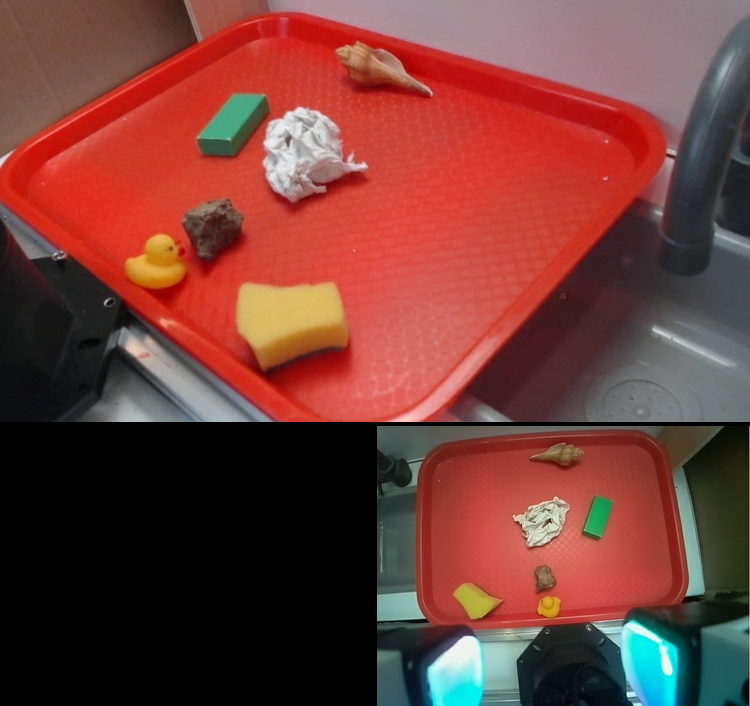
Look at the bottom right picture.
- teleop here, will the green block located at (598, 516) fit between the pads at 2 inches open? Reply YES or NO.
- YES.
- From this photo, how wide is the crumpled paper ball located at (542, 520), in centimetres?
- Approx. 8.8 centimetres.
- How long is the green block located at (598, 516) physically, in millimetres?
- Approx. 74 millimetres.
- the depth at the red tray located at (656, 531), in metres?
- Approx. 0.338 metres.
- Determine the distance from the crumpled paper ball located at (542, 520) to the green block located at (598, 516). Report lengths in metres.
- Approx. 0.095 metres.
